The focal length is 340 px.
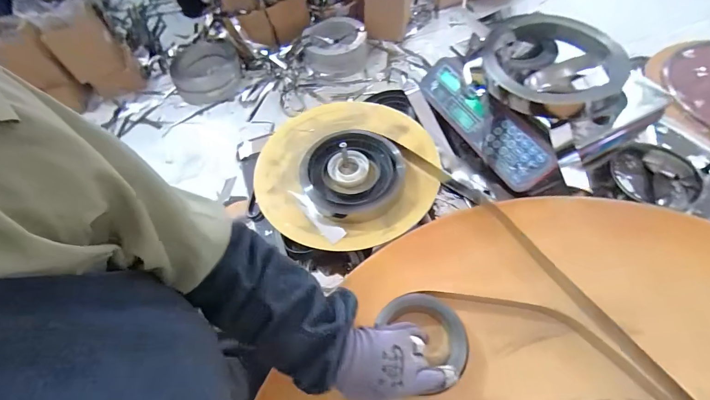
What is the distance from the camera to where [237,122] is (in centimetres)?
179.3

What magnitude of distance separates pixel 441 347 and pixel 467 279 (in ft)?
0.350

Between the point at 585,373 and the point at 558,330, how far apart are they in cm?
5.3

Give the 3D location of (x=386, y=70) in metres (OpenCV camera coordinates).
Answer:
(0.171, -0.712, 1.876)

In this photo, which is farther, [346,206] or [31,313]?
[346,206]

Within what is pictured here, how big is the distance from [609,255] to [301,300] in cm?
46.7

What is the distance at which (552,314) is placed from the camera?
440mm

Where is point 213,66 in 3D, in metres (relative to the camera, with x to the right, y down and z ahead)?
(-0.777, -0.733, 1.869)

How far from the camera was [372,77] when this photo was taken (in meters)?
1.885

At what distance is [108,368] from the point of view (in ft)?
0.620

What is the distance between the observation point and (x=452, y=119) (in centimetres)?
69.4

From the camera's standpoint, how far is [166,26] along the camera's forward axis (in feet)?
7.062

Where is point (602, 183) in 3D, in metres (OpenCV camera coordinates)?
(0.452, -0.029, 0.619)

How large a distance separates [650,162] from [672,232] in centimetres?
18.0

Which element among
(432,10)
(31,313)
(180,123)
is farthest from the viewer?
(432,10)

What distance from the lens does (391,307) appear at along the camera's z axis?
44.4 cm

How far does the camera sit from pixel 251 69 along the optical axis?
6.195 feet

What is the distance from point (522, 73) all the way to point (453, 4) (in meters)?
1.874

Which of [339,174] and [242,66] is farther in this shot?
[242,66]

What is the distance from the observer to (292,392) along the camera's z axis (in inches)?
16.73

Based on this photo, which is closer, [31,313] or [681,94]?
[31,313]

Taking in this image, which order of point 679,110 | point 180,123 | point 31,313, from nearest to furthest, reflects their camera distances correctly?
point 31,313 < point 679,110 < point 180,123

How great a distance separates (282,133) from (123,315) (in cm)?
52.5
